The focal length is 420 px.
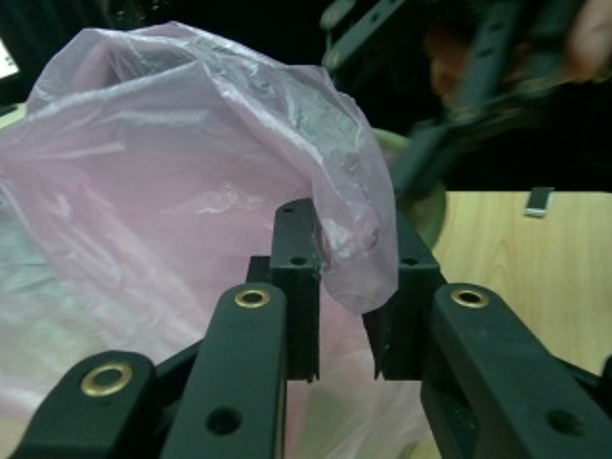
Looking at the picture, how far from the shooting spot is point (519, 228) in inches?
18.01

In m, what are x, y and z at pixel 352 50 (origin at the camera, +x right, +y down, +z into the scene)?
(0.020, -0.077, 0.178)

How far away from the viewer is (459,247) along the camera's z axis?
458 millimetres

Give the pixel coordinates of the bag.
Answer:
(163, 171)

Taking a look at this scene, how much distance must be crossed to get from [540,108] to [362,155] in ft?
0.268

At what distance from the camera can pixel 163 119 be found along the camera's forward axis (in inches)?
4.76

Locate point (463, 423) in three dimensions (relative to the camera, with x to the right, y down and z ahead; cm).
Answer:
(2.6, 3.2, 6.9)

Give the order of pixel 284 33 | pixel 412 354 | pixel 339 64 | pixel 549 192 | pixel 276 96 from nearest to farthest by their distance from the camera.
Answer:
pixel 412 354 → pixel 276 96 → pixel 339 64 → pixel 549 192 → pixel 284 33

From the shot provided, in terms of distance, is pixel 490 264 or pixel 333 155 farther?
pixel 490 264

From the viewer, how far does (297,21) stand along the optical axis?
114.9 cm

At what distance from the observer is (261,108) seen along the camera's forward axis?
0.106 metres

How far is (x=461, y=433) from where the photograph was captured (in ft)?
0.225

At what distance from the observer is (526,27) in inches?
5.98

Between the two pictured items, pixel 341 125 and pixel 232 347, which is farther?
pixel 341 125

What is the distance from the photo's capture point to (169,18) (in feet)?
4.207

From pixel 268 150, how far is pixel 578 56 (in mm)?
129

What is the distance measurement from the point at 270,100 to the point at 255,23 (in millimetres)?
1228

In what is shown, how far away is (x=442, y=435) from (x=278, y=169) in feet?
0.243
